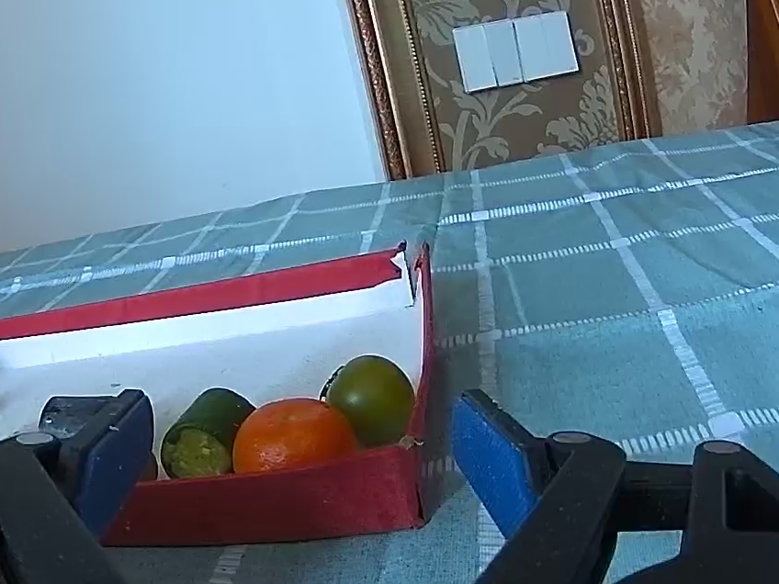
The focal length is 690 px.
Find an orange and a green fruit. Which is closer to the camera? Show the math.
Orange: at (292, 432), depth ≈ 22.8 cm
Green fruit: at (368, 391), depth ≈ 25.3 cm
Compare the depths: 22.8 < 25.3
Answer: orange
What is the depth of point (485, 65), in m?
0.891
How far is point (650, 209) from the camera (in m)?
0.440
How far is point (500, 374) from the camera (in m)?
0.294
